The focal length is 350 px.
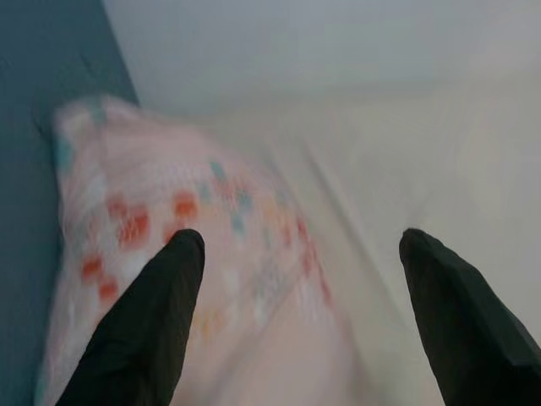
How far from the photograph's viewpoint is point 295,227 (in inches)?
18.46

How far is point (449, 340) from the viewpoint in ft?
0.245

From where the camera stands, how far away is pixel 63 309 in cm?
33.7

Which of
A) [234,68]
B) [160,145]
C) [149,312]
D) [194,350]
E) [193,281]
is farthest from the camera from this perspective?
[234,68]

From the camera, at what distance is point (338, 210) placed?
0.639m

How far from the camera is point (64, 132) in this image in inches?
16.11

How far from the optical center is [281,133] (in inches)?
32.55

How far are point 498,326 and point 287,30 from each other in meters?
0.863

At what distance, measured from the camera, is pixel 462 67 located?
944 millimetres

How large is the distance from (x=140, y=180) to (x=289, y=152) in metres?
0.420

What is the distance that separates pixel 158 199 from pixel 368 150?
516 millimetres

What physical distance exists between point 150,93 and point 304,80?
1.267 ft

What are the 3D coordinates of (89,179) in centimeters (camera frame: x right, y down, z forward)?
(-21.7, -2.9, 40.9)

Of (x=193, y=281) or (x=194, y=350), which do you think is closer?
(x=193, y=281)

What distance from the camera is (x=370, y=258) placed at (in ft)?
1.828

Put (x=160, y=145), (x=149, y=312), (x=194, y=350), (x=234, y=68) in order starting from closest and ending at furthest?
1. (x=149, y=312)
2. (x=194, y=350)
3. (x=160, y=145)
4. (x=234, y=68)

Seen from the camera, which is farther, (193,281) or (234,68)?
(234,68)

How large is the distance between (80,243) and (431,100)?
2.902 ft

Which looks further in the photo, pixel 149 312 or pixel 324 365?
pixel 324 365

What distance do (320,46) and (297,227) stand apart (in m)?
0.568

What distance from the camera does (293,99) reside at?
3.014ft

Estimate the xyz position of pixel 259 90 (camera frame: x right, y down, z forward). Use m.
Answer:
(-0.032, -0.293, 0.885)

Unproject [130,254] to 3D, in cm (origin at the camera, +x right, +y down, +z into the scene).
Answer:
(-14.6, 5.1, 35.6)
